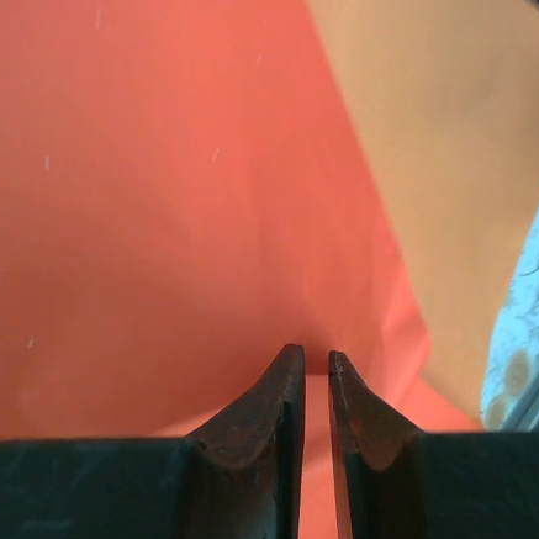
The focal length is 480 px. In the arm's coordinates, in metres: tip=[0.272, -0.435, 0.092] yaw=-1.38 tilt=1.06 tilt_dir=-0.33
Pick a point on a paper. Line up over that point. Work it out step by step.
Paper: at (169, 210)
Where the gripper would land: (217, 342)
Error right in the image ≈ -0.020 m
Error up in the image ≈ 0.052 m
Image right, in the arm's axes = (cos(yaw), sin(yaw)) = (cos(-1.38), sin(-1.38)) = (0.190, -0.982)
Image up, in the arm's axes = (-sin(yaw), cos(yaw)) = (0.982, 0.190)
Move = error right × image right + error up × image up = -0.020 × (0.190, -0.982) + 0.052 × (0.982, 0.190) = (0.047, 0.030) m
Target = tip + move = (0.272, -0.435) + (0.047, 0.030) = (0.319, -0.405) m
Distance to move = √(0.047² + 0.030²) = 0.056 m
Already lined up (within 0.02 m)? 0.056 ≥ 0.02, so no
